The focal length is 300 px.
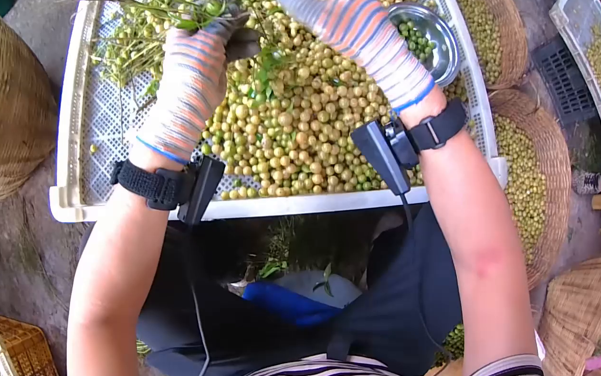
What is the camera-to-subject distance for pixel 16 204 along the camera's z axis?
26.53 inches

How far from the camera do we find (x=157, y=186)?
21.6cm

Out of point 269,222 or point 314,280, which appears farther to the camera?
point 269,222

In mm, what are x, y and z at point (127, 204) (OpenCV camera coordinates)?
(-139, 14, 209)

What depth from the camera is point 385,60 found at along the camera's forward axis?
210 millimetres

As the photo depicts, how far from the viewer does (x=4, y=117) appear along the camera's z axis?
0.389 meters

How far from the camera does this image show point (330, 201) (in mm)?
434

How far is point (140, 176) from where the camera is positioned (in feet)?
0.685

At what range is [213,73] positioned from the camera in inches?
8.71

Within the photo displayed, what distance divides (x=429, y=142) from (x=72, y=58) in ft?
2.013

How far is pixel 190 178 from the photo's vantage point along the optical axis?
0.845ft

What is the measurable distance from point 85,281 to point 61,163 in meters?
0.336

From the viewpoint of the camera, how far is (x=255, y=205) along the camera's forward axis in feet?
1.392

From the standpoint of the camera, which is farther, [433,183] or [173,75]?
[433,183]

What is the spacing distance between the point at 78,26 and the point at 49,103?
1.094 feet

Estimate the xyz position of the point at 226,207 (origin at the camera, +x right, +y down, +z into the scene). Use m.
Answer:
(-0.108, 0.029, 0.422)

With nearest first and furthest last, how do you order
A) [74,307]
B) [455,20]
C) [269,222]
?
[74,307] → [455,20] → [269,222]

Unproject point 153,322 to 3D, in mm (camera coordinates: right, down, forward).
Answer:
(-186, 183, 325)

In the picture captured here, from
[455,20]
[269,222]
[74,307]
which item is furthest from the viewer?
[269,222]

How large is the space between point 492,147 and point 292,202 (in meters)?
0.403

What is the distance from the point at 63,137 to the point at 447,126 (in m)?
0.572

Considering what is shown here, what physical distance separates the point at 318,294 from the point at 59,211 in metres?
0.514
